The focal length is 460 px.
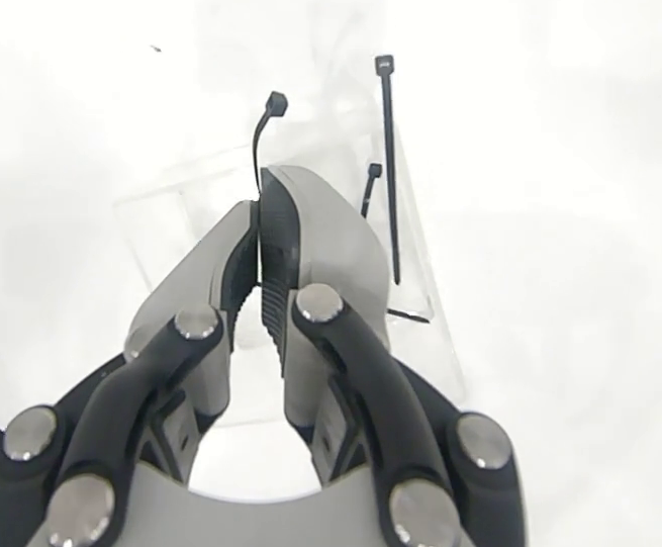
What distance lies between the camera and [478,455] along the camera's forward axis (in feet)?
0.255

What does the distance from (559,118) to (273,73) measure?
9.8 cm

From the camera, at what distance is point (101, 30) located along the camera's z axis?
0.148 metres

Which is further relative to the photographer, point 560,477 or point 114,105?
point 560,477

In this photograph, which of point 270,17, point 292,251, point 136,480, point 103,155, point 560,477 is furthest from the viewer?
point 560,477

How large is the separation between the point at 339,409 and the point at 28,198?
179 millimetres

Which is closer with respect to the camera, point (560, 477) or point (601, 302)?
point (601, 302)

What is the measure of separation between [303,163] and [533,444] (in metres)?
0.155

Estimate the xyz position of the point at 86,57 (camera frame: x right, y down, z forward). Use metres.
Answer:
(-0.097, -0.085, 0.153)

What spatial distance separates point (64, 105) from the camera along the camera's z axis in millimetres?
162

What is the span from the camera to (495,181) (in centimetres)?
16.9

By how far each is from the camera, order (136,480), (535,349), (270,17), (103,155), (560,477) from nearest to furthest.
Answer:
(136,480) → (270,17) → (103,155) → (535,349) → (560,477)

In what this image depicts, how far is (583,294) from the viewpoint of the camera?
0.616 feet

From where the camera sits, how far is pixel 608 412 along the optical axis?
0.212 metres

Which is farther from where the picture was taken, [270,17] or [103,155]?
[103,155]

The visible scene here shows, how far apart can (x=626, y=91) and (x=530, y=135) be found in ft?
0.095

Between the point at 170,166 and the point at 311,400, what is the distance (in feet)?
0.394

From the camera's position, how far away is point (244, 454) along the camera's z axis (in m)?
0.244

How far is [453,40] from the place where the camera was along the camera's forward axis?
0.482 ft

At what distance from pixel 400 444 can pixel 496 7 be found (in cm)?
13.6

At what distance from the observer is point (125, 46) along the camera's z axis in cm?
15.0

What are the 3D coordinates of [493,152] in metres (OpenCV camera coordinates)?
(0.056, -0.044, 0.164)

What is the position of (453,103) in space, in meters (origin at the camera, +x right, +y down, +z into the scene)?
(0.041, -0.060, 0.156)
